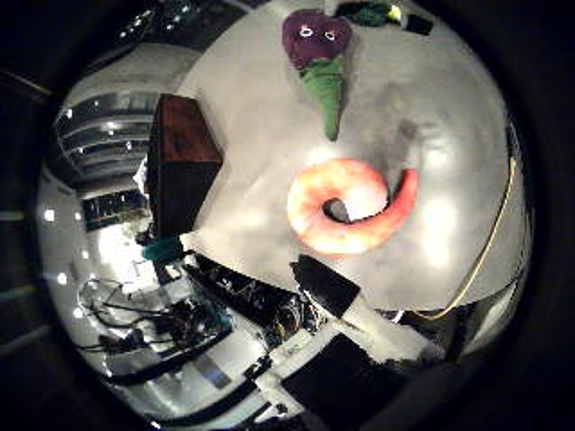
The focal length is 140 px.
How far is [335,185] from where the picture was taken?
0.131m

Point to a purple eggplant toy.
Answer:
(320, 54)

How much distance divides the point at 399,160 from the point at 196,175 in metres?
0.360

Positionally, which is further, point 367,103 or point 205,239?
point 205,239

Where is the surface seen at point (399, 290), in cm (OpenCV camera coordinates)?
(15.8, 10.8, 13.3)

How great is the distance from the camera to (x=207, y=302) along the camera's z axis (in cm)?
40.0

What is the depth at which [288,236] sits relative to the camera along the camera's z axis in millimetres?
221

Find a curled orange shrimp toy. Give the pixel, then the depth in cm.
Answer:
(347,207), 13.9 cm

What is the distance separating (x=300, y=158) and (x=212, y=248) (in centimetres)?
38.5

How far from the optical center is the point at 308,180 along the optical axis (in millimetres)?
144

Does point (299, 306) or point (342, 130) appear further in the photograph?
point (299, 306)

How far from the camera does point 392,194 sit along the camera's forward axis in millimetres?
130

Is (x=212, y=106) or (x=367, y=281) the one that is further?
(x=212, y=106)

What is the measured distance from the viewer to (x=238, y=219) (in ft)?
0.946

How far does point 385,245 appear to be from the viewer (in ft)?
0.464

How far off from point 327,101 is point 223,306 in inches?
20.22

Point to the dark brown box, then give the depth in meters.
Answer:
(184, 160), 0.209 meters

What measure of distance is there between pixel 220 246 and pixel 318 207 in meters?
0.327

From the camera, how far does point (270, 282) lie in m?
0.268

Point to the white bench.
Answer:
[432, 117]

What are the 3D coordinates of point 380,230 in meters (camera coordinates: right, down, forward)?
(0.097, 0.019, 0.121)
